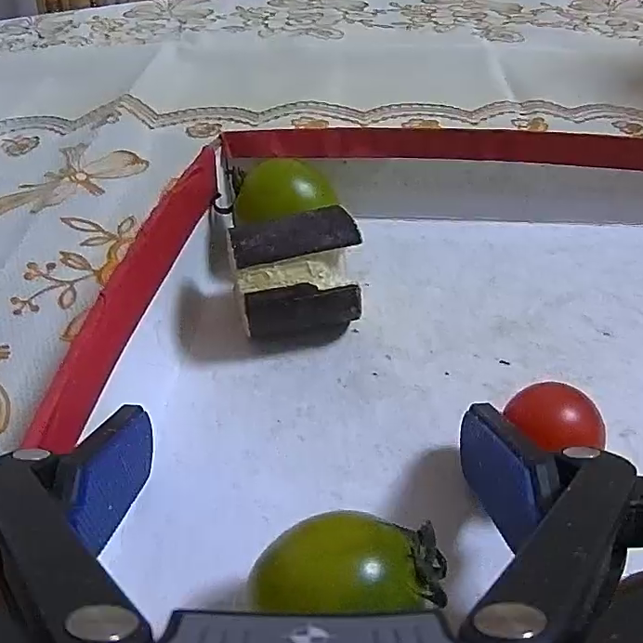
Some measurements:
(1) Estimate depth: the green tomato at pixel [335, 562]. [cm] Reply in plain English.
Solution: The range from the camera to the green tomato at pixel [335, 562] is 11.1 centimeters.
